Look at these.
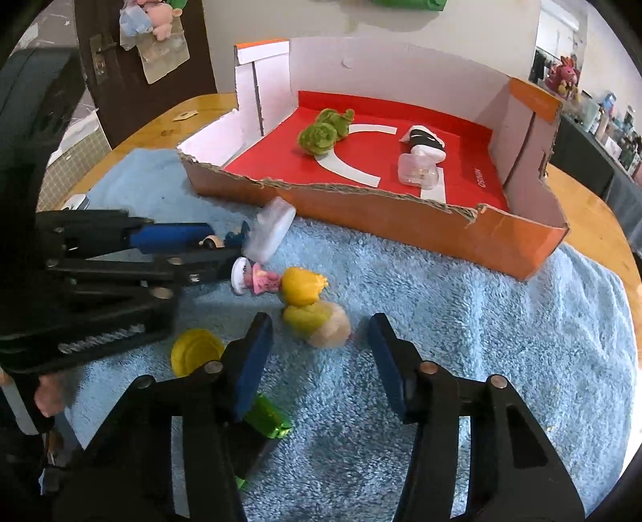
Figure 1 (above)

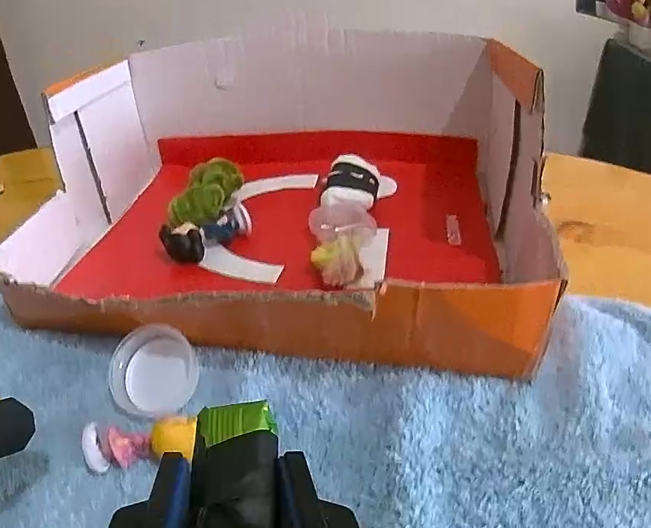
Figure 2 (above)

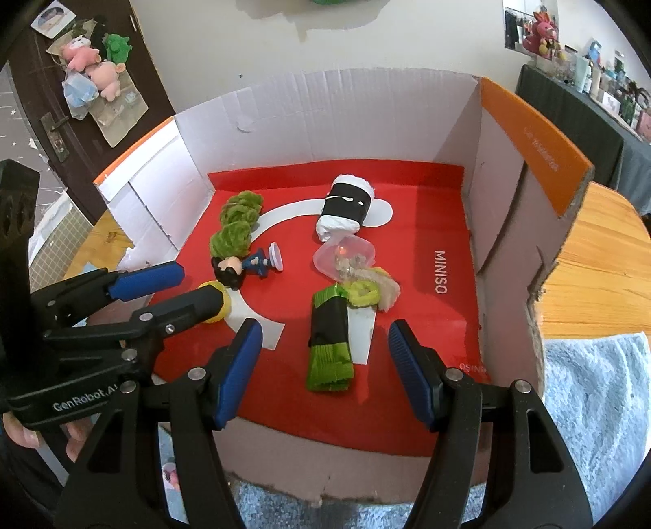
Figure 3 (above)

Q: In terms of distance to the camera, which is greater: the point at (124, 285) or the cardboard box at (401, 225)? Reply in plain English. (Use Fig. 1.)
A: When the point at (124, 285) and the cardboard box at (401, 225) are compared by camera distance, the farther is the cardboard box at (401, 225).
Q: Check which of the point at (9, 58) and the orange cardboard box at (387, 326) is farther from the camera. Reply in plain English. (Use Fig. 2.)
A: Between the point at (9, 58) and the orange cardboard box at (387, 326), the one lying at greater depth is the point at (9, 58).
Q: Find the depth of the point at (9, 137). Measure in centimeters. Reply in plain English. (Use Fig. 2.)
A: The depth of the point at (9, 137) is 134.0 centimeters.
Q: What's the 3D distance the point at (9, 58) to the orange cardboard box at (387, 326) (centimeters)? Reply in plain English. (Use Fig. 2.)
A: The point at (9, 58) and the orange cardboard box at (387, 326) are 172.1 centimeters apart.
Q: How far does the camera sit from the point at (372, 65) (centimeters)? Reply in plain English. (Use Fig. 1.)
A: Measured from the camera, the point at (372, 65) is 22.4 centimeters away.
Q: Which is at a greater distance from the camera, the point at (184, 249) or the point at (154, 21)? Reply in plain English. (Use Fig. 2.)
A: Comparing the point at (184, 249) with the point at (154, 21), the object at greater depth is the point at (154, 21).
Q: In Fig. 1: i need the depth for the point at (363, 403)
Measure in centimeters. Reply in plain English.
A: The camera is separated from the point at (363, 403) by 9.8 centimeters.
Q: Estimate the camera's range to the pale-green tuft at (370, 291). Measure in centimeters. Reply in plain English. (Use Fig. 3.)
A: The camera sees the pale-green tuft at (370, 291) at a depth of 14.1 centimeters.
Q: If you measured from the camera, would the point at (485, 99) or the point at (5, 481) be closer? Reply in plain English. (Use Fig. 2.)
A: Between the point at (485, 99) and the point at (5, 481), the lens is nearest to the point at (5, 481).
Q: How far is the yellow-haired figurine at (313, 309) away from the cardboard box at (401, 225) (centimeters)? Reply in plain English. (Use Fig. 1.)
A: In the real scene, the yellow-haired figurine at (313, 309) and the cardboard box at (401, 225) are separated by 6.6 centimeters, point to point.
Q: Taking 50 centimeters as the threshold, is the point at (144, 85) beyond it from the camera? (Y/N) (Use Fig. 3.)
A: Y
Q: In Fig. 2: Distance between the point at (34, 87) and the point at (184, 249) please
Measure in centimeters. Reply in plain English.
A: The Euclidean distance from the point at (34, 87) to the point at (184, 249) measures 154.4 centimeters.
